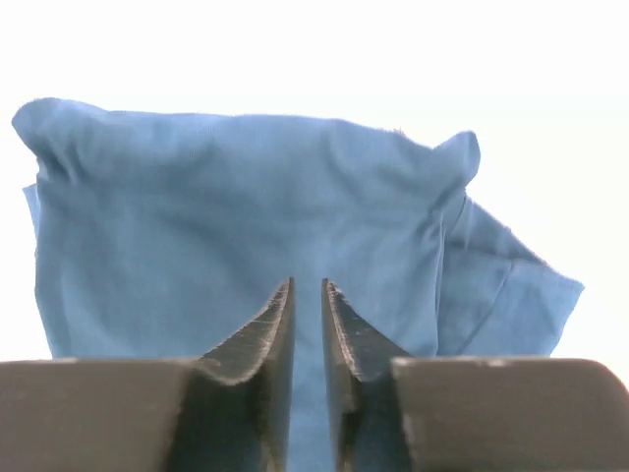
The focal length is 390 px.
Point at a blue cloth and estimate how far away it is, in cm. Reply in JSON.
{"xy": [173, 220], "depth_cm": 22.3}
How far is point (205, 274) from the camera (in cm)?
22.3
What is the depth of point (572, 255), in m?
0.240
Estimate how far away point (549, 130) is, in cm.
25.3
